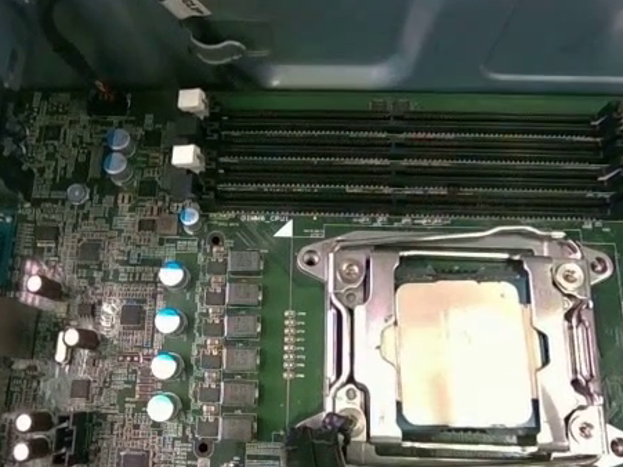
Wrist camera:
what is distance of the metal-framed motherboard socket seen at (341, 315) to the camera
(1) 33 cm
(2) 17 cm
2
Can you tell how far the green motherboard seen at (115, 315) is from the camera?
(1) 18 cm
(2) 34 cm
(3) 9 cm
1
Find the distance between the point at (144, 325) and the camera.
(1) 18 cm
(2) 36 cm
1
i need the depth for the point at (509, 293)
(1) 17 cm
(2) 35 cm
1
